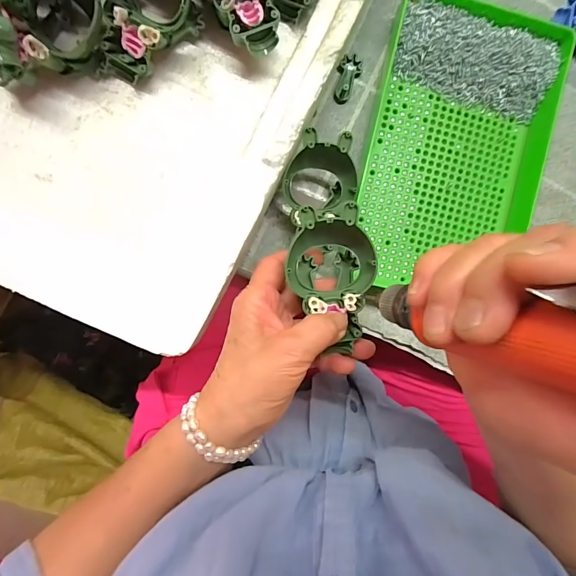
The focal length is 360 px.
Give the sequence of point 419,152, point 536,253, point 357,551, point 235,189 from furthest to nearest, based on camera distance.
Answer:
point 419,152, point 235,189, point 357,551, point 536,253

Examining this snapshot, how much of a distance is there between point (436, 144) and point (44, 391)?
66.3 cm

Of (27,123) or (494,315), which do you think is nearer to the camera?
(494,315)

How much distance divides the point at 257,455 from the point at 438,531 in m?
0.145

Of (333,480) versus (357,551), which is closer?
(357,551)

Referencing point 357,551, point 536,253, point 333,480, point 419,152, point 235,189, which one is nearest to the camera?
point 536,253

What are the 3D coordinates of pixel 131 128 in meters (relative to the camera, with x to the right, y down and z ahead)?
(-0.121, -0.124, 0.278)

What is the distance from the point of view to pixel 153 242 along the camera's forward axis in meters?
0.273

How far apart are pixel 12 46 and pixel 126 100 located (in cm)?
7.1

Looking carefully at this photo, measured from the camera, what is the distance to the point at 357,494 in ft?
0.757

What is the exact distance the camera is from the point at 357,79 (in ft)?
1.040

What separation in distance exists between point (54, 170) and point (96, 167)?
0.031m

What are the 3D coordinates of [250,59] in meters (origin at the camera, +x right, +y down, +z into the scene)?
(-0.029, -0.180, 0.283)

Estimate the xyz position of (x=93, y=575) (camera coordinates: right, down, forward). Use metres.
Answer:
(-0.114, 0.168, 0.210)

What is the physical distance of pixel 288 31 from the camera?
28.5 cm

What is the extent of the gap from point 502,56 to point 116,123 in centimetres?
31.9

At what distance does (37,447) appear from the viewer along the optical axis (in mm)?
508

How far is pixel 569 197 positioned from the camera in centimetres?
33.6

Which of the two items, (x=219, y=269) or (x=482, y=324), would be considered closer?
(x=482, y=324)

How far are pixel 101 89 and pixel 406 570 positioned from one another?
1.245 ft

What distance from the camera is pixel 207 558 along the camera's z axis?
0.191 metres

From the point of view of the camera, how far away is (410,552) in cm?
20.1

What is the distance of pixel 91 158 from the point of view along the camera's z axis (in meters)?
0.275
